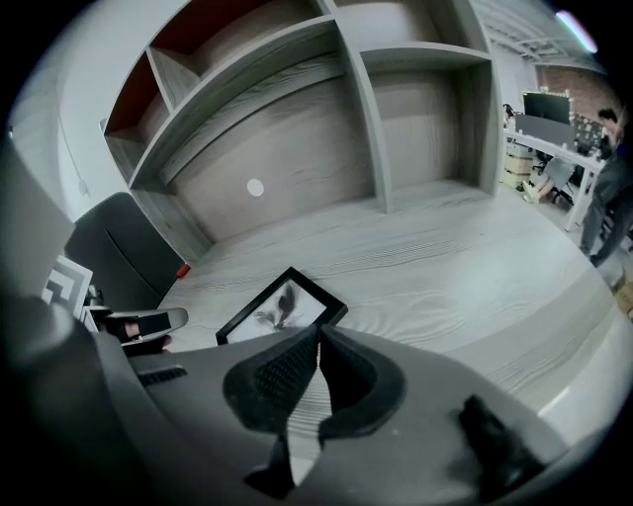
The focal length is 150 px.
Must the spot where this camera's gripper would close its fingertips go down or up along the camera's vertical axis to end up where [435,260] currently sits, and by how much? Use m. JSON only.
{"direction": "up", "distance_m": 0.044}

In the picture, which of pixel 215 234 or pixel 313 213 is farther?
pixel 215 234

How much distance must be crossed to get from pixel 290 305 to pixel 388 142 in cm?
38.1

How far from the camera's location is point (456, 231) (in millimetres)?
177

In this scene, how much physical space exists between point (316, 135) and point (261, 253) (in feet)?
0.95

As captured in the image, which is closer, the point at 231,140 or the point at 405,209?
the point at 405,209

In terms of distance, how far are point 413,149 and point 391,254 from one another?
28.5cm

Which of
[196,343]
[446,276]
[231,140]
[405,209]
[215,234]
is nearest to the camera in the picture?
[446,276]

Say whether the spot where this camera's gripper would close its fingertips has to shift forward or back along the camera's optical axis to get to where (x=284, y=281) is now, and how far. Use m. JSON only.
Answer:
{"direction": "forward", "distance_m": 0.105}

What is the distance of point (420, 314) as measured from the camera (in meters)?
0.12

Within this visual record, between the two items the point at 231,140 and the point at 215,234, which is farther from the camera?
the point at 215,234

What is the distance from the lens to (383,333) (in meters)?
0.13

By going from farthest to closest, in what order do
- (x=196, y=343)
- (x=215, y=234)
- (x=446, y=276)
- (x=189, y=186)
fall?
(x=215, y=234)
(x=189, y=186)
(x=196, y=343)
(x=446, y=276)

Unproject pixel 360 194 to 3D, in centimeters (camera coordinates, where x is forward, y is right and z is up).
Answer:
(36.7, 10.4, 15.3)

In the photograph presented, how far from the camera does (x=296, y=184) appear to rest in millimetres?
362

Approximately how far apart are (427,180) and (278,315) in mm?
449

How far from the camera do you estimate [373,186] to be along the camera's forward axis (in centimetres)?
34.9

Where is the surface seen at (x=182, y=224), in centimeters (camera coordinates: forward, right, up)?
(40.4, -47.8, 9.7)

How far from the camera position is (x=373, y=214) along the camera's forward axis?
0.28 meters

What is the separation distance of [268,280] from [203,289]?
0.20 meters

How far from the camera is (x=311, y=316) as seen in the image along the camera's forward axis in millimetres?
156

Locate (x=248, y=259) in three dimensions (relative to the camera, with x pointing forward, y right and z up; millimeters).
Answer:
(319, -163, -15)

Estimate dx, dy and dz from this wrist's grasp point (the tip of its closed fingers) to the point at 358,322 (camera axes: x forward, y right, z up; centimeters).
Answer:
(3.6, 4.6, -1.9)

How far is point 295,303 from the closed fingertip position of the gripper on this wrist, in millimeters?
75

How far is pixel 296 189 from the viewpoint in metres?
0.37

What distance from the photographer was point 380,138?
179mm

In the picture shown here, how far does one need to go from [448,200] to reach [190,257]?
740 mm
